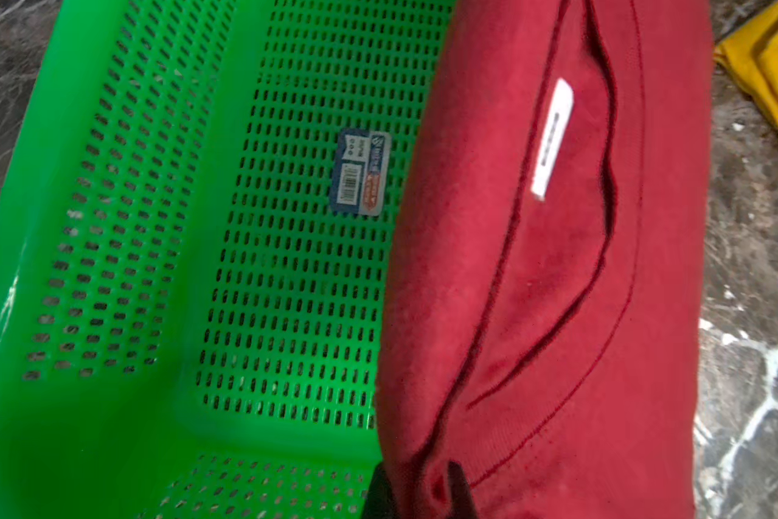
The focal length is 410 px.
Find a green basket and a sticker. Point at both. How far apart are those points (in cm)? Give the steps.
Green basket: at (156, 438), depth ≈ 21.5 cm
Sticker: at (363, 146), depth ≈ 26.6 cm
Offset across the image ≈ 18.5 cm
Depth offset = 26.6 - 21.5 = 5.1 cm
Total distance = sqrt(offset across the image^2 + depth offset^2) = sqrt(18.5^2 + 5.1^2) = 19.2 cm
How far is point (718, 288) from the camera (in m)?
0.272
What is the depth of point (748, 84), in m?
0.295
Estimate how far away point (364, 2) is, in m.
0.285
